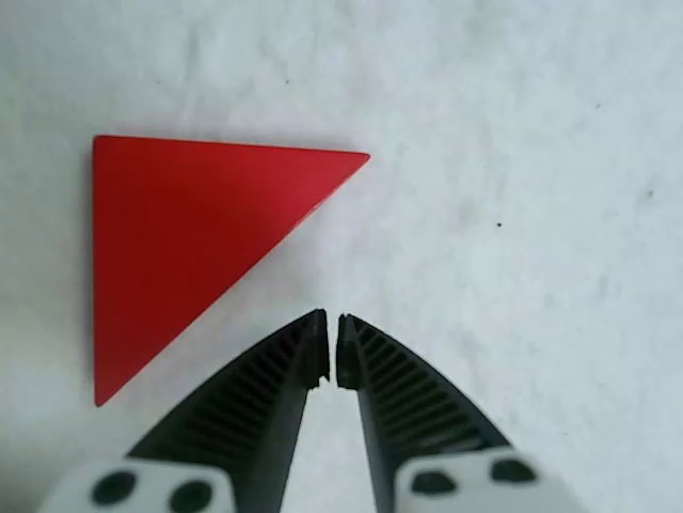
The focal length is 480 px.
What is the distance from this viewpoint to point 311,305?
13.9 cm

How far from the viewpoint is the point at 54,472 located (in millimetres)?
132

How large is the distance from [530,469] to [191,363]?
0.309 feet

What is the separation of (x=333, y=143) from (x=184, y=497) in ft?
0.312

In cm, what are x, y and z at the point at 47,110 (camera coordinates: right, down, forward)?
(-7.7, -3.7, 12.2)

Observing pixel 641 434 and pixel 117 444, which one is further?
pixel 641 434

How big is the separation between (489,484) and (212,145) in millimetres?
98

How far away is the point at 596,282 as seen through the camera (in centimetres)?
15.5

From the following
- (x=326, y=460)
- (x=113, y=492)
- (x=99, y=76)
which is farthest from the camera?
(x=326, y=460)

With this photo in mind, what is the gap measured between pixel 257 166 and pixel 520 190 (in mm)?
79

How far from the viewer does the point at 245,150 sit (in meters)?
0.125

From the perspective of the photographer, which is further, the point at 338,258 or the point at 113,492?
the point at 338,258

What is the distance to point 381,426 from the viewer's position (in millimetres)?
89

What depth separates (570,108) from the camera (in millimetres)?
147

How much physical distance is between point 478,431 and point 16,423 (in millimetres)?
121

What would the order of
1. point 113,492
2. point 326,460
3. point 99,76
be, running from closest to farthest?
point 113,492 → point 99,76 → point 326,460

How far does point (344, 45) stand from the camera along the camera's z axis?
0.133 metres

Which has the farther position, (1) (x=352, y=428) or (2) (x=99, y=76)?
(1) (x=352, y=428)

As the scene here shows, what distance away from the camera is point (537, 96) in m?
0.145

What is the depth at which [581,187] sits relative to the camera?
0.150 meters

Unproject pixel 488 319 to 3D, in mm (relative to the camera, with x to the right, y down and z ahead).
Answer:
(42, 19, 150)

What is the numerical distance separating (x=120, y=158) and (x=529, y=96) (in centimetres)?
11.6

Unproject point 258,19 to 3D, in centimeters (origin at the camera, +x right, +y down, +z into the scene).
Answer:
(-2.5, -6.3, 12.9)
